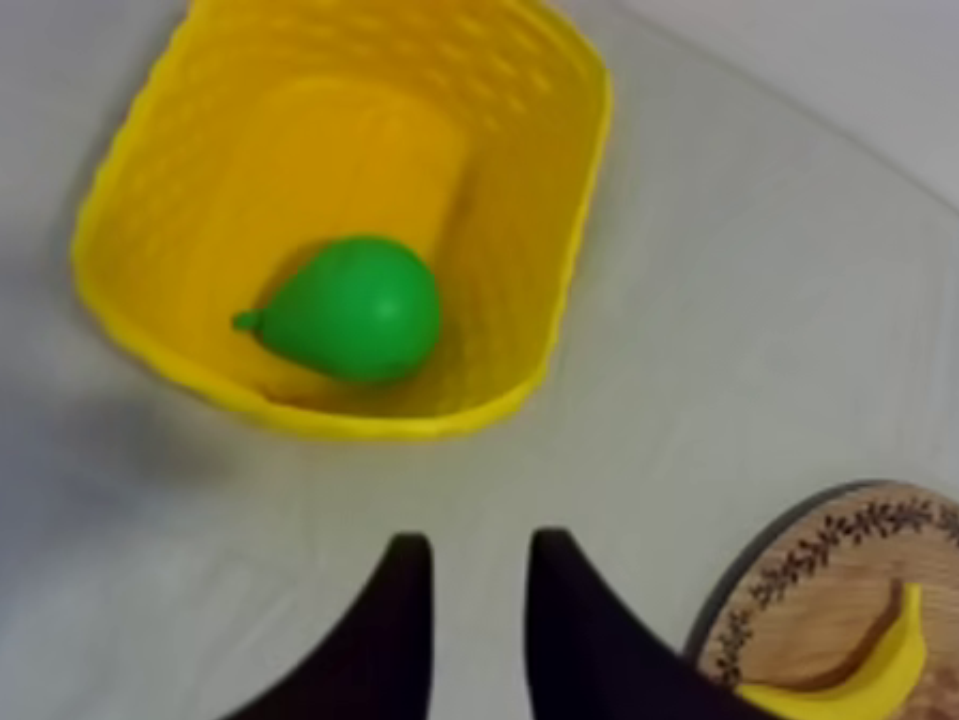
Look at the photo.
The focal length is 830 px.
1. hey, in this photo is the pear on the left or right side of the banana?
left
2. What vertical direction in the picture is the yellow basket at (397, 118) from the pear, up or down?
up
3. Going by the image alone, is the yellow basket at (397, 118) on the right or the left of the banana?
left
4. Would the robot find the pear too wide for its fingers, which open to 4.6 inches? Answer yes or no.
No.
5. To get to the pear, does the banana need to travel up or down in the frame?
up
